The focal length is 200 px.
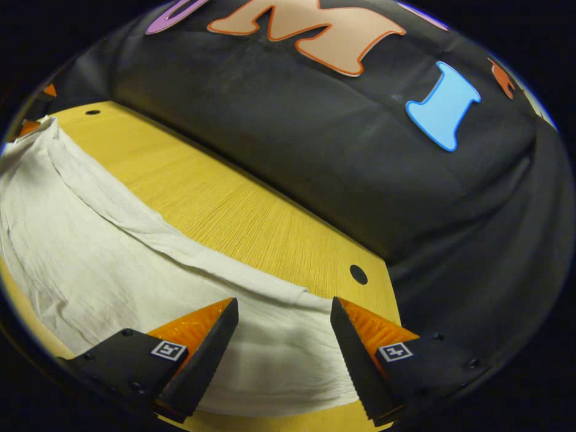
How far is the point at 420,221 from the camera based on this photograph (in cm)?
41.6

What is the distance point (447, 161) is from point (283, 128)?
36.1 cm

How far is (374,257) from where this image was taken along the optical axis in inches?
19.36

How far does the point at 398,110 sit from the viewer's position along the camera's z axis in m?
0.260

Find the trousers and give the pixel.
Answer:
[95,259]

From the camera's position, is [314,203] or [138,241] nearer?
[138,241]

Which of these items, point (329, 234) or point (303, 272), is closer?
point (303, 272)

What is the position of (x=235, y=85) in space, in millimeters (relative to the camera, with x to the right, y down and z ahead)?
(-86, -247, 247)

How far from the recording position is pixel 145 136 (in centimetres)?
27.6

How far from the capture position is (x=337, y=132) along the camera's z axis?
302 millimetres

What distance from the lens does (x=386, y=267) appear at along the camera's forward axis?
0.541m

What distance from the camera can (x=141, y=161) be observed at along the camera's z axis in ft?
0.751

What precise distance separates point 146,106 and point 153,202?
305 millimetres

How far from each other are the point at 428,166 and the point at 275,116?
0.325 metres

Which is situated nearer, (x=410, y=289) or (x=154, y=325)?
(x=154, y=325)

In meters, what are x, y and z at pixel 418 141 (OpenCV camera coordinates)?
(0.254, -0.167, 0.292)

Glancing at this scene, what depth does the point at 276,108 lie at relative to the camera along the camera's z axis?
279mm

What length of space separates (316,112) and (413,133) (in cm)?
19.3

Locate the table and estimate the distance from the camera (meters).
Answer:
(223, 210), 0.279 meters
